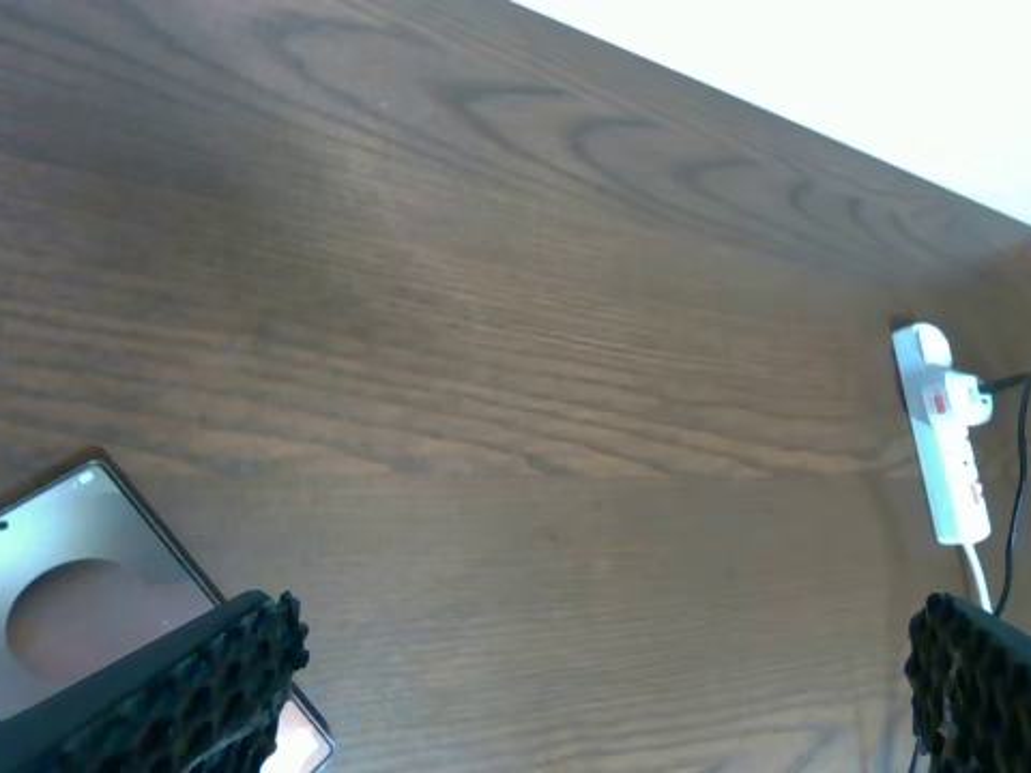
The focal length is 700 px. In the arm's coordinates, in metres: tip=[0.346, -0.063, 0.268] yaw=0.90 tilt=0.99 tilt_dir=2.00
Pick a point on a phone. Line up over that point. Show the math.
Phone: at (59, 582)
Spot straight below the gripper: (248, 653)
Error right in the picture ≈ -0.075 m
Error up in the picture ≈ 0.025 m
Picture right, in the arm's axes = (cos(yaw), sin(yaw)) = (cos(0.90), sin(0.90)) = (0.622, 0.783)
Picture up, in the arm's axes = (-sin(yaw), cos(yaw)) = (-0.783, 0.622)
Move = error right × picture right + error up × picture up = -0.075 × (0.622, 0.783) + 0.025 × (-0.783, 0.622) = (-0.066, -0.043) m
Target = tip + move = (0.346, -0.063) + (-0.066, -0.043) = (0.280, -0.106) m
Length of the move = √((-0.066)² + (-0.043)²) = 0.079 m
Lined up to begin with (within 0.02 m)? 0.079 ≥ 0.02, so no
